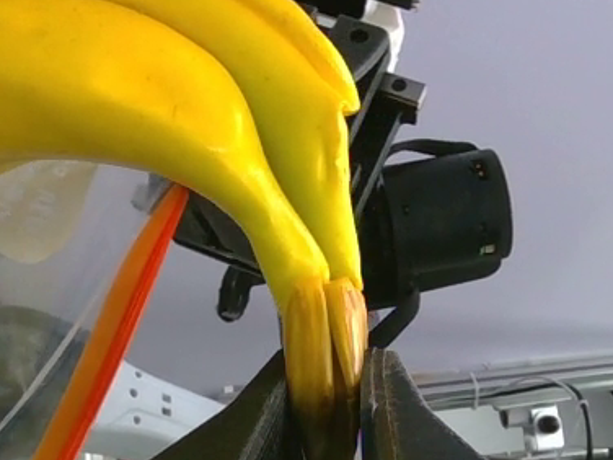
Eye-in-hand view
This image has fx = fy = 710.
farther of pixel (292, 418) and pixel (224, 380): Pixel (224, 380)
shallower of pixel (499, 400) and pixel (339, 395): Pixel (339, 395)
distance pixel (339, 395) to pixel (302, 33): 2.6 in
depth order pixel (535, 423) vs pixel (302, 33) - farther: Pixel (535, 423)
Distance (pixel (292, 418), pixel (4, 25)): 3.1 in
